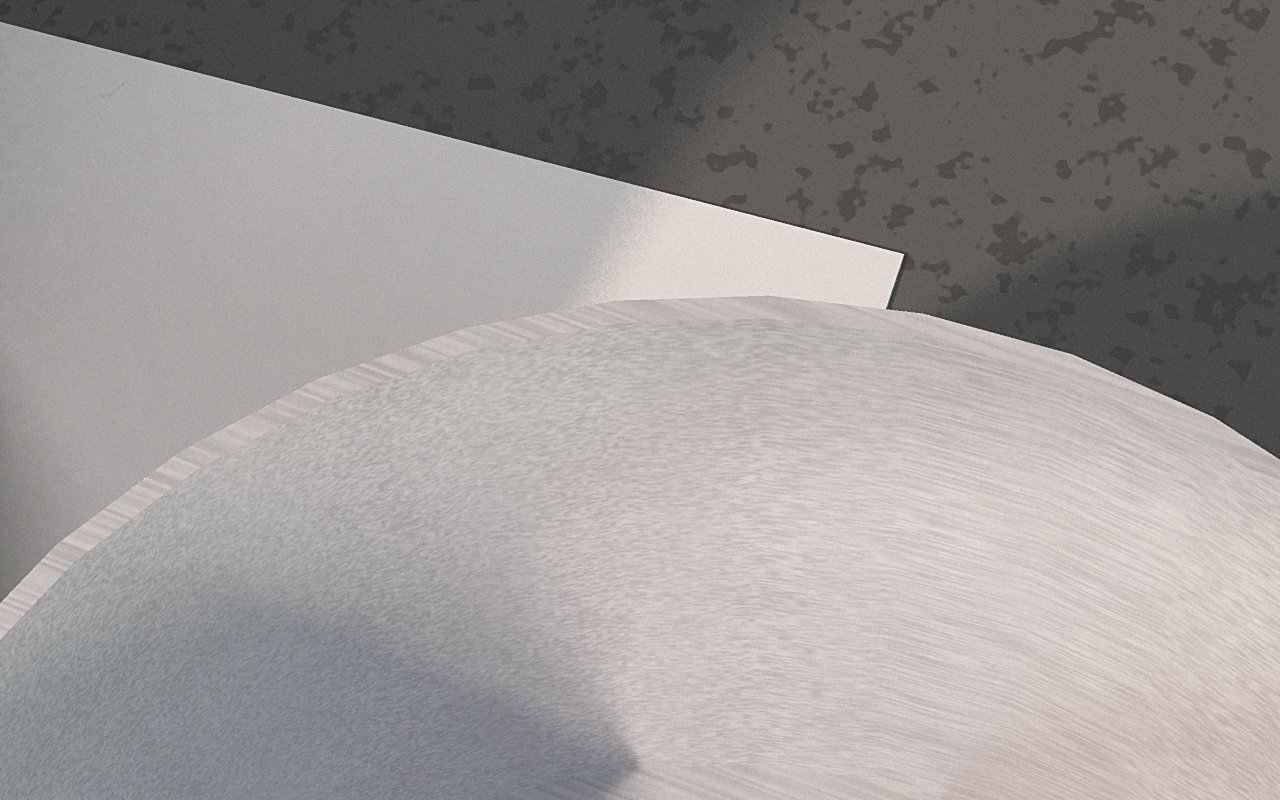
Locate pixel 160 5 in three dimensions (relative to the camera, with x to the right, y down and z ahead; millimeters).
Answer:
(-72, -59, 662)

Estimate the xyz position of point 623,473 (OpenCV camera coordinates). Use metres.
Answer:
(-0.002, 0.009, 0.526)

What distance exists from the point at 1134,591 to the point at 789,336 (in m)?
0.056

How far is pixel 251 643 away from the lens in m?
0.526

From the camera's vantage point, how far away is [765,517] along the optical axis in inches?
21.11

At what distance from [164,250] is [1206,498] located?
0.196 meters

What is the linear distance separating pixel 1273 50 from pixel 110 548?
23.7 centimetres

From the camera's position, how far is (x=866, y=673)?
1.858ft

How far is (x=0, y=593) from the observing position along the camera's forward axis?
2.006 ft

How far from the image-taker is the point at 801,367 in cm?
50.6

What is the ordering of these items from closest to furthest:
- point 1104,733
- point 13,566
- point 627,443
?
point 627,443
point 1104,733
point 13,566

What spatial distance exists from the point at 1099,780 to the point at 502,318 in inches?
4.70

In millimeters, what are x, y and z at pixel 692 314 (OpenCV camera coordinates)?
(6, -10, 499)

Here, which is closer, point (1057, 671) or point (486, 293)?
point (1057, 671)

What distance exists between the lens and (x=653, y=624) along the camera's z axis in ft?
1.833

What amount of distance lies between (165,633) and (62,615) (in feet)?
0.077

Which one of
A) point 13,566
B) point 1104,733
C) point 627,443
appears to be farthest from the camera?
point 13,566

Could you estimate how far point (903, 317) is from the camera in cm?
49.8

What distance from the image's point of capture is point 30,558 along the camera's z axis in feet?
2.015

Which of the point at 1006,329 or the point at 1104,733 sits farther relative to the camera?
the point at 1006,329

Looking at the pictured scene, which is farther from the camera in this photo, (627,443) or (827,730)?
(827,730)

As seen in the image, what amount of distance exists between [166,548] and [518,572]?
0.194 ft

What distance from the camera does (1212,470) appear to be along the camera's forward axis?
493 millimetres
